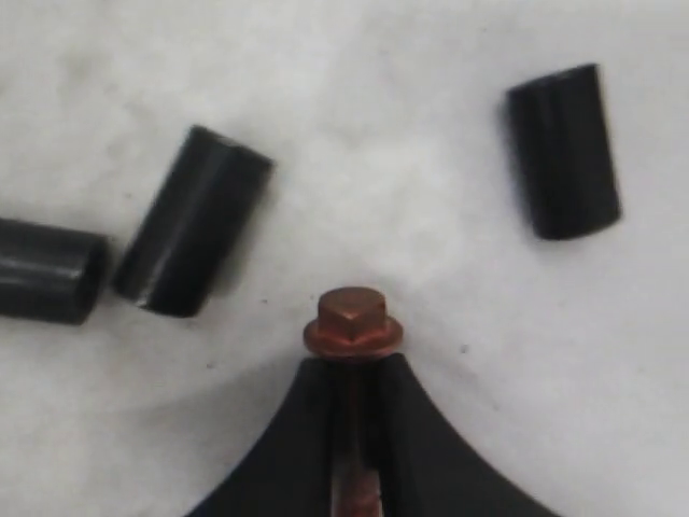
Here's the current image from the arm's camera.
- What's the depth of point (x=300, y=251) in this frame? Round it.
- 13 cm
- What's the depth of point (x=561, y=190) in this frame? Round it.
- 12 cm
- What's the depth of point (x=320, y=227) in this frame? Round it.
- 12 cm
